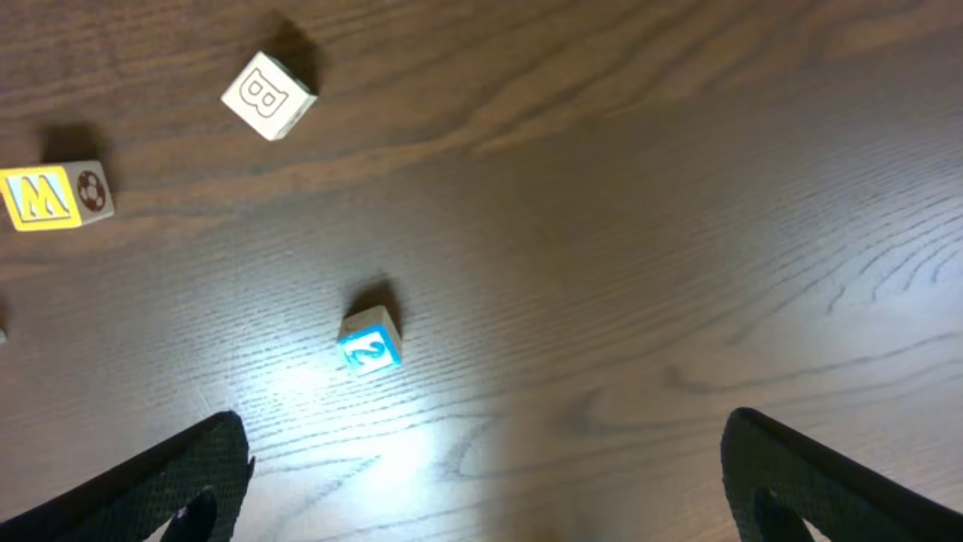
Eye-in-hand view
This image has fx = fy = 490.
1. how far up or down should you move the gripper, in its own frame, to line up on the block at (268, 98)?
4.9cm up.
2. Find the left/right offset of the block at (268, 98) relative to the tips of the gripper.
Probably 10.2cm to the left.
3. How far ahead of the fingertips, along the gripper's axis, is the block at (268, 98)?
Estimated 17.5cm.
